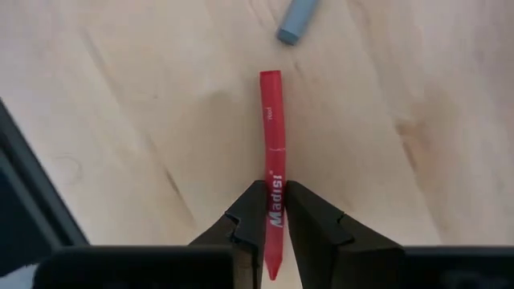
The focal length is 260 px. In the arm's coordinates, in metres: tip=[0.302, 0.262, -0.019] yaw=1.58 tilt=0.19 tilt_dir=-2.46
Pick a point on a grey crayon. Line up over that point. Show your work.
Grey crayon: pixel (297, 20)
Where the gripper would land: (281, 190)
Offset right in the image ≈ 0.005 m
Offset up in the image ≈ 0.064 m
Image right, in the arm's axes = (cos(yaw), sin(yaw)) = (cos(1.58), sin(1.58)) = (-0.009, 1.000)
Image up, in the arm's axes = (-sin(yaw), cos(yaw)) = (-1.000, -0.009)
Move = offset right × image right + offset up × image up = 0.005 × (-0.009, 1.000) + 0.064 × (-1.000, -0.009) = (-0.064, 0.004) m
Target = tip + move = (0.302, 0.262) + (-0.064, 0.004) = (0.238, 0.266) m
Length of the move = √((-0.064)² + 0.004²) = 0.064 m
Lined up before moving (within 0.02 m)? 0.064 ≥ 0.02, so no
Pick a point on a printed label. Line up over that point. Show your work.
Printed label: pixel (275, 210)
Where the gripper would land: (281, 190)
Offset right in the image ≈ -0.001 m
Offset up in the image ≈ -0.003 m
Image right, in the arm's axes = (cos(yaw), sin(yaw)) = (cos(1.58), sin(1.58)) = (-0.009, 1.000)
Image up, in the arm's axes = (-sin(yaw), cos(yaw)) = (-1.000, -0.009)
Move = offset right × image right + offset up × image up = -0.001 × (-0.009, 1.000) + (-0.003) × (-1.000, -0.009) = (0.003, -0.001) m
Target = tip + move = (0.302, 0.262) + (0.003, -0.001) = (0.305, 0.261) m
Length of the move = √(0.003² + (-0.001)²) = 0.003 m
Lined up before moving (within 0.02 m)? 0.003 < 0.02, so yes
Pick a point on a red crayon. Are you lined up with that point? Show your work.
Red crayon: pixel (271, 136)
Where the gripper would land: (281, 190)
Offset right in the image ≈ -0.003 m
Offset up in the image ≈ 0.025 m
Image right, in the arm's axes = (cos(yaw), sin(yaw)) = (cos(1.58), sin(1.58)) = (-0.009, 1.000)
Image up, in the arm's axes = (-sin(yaw), cos(yaw)) = (-1.000, -0.009)
Move = offset right × image right + offset up × image up = -0.003 × (-0.009, 1.000) + 0.025 × (-1.000, -0.009) = (-0.025, -0.003) m
Target = tip + move = (0.302, 0.262) + (-0.025, -0.003) = (0.277, 0.259) m
Length of the move = √((-0.025)² + (-0.003)²) = 0.025 m
Lined up (within 0.02 m)? 0.025 ≥ 0.02, so no
